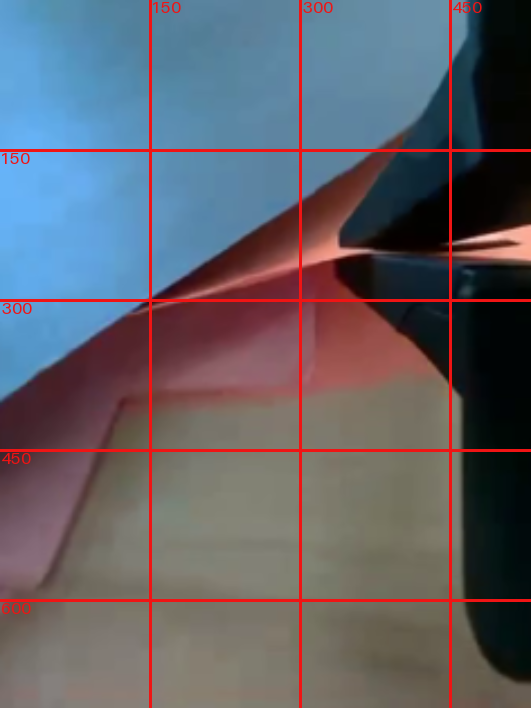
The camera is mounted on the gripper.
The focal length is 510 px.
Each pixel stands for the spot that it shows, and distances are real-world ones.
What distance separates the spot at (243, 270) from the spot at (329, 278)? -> My estimate is 25 millimeters.
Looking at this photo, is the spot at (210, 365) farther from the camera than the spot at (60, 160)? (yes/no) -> No.
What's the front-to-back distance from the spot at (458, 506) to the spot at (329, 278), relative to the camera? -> About 27 millimeters further away.
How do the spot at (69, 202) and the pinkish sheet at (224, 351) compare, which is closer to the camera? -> The pinkish sheet at (224, 351) is closer.
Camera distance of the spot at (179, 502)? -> The camera is 122 millimeters from the spot at (179, 502).
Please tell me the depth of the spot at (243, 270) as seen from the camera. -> Roughly 142 millimeters.
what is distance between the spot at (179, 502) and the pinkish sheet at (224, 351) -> It comes to 38 millimeters.
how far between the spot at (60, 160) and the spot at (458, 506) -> 162 millimeters or so.
